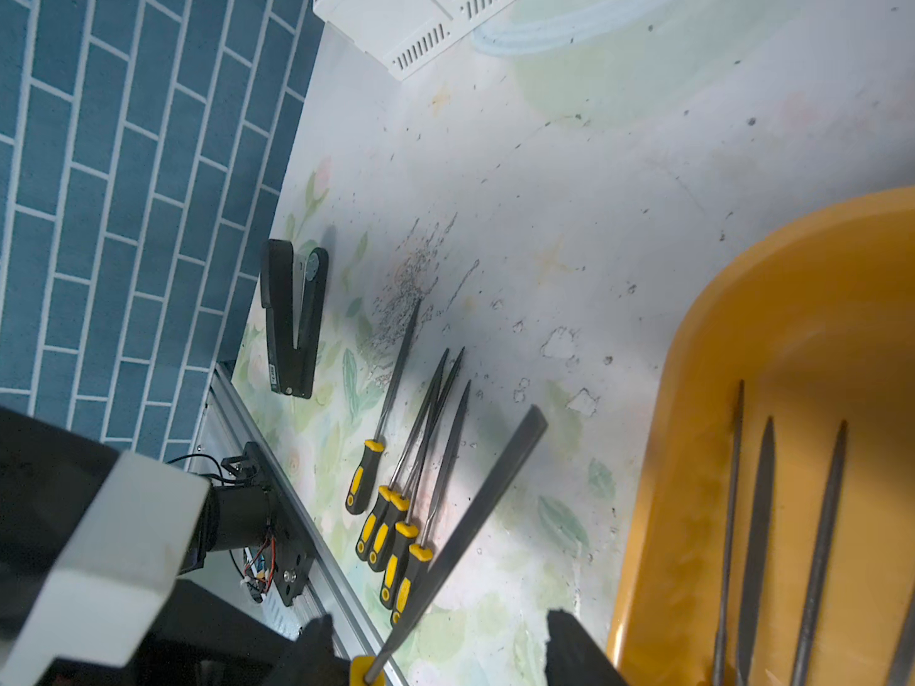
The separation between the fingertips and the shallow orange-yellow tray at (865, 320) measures 0.184 m.
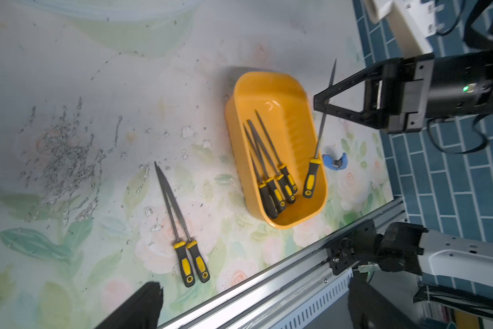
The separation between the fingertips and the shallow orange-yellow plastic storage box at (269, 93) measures 0.346 m.
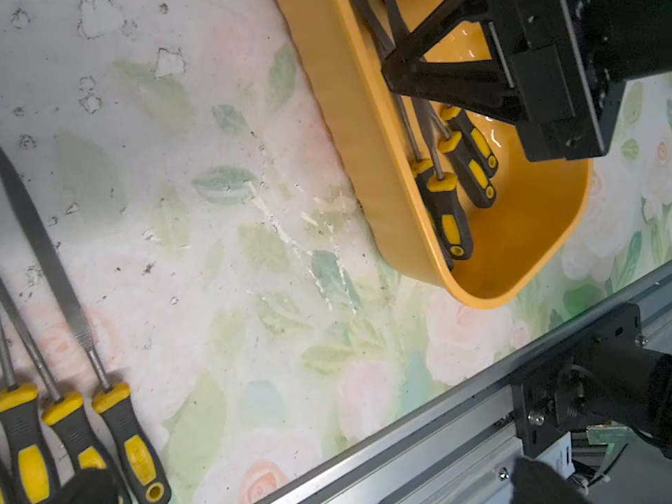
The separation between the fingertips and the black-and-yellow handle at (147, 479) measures 0.160 m.
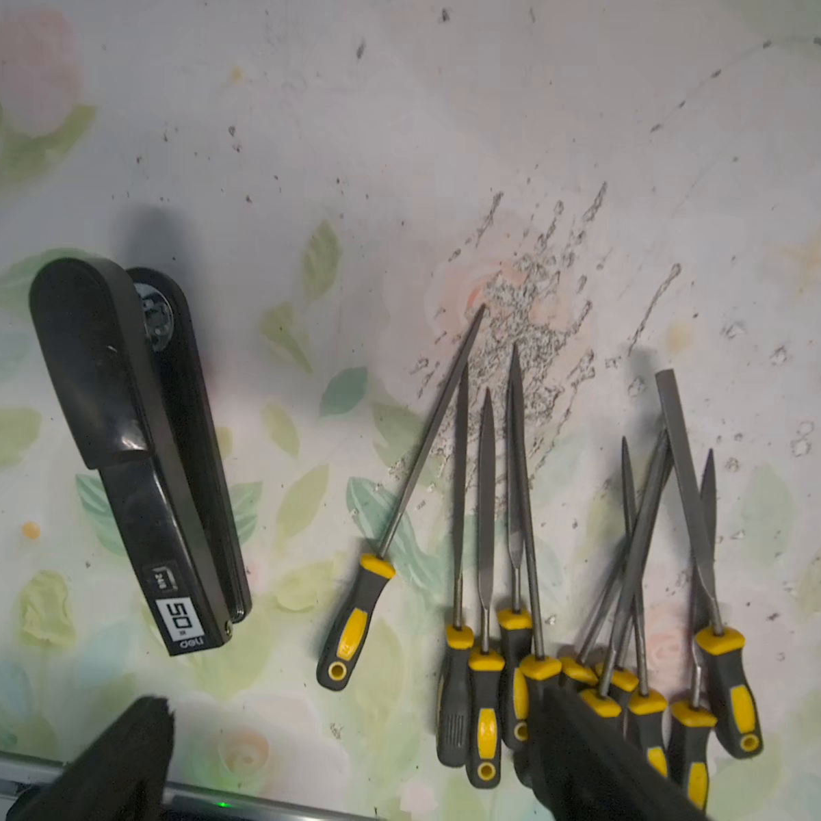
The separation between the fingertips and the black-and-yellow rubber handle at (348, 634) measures 0.118 m.
